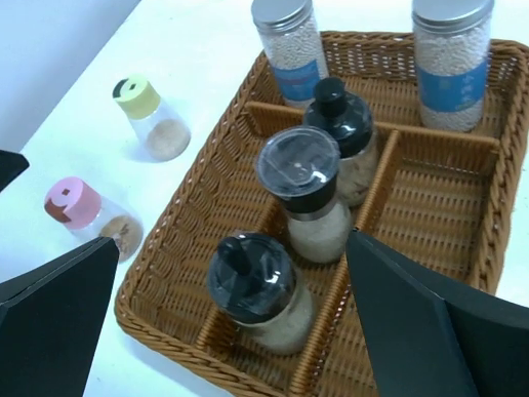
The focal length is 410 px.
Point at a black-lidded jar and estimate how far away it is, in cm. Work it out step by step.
Pixel: (257, 290)
Endpoints: (234, 324), (292, 259)
Span in the image = sqrt((292 - 234)^2 + (324 - 259)^2) = 87 px
Actual span: about 6.3 cm
Depth = focal length * actual span / span in the image = 410 * 6.3 / 87 = 29.7 cm
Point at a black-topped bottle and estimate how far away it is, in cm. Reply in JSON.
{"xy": [339, 136], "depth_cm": 32.7}
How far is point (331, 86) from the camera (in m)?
0.312
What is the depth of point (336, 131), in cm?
32.7
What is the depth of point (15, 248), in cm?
54.6
